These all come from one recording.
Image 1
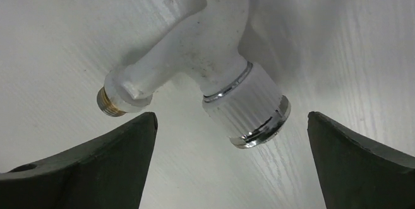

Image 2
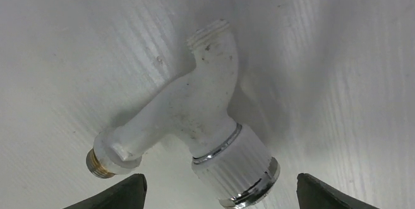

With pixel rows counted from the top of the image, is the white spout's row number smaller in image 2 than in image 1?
No.

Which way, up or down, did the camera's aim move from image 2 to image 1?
Down.

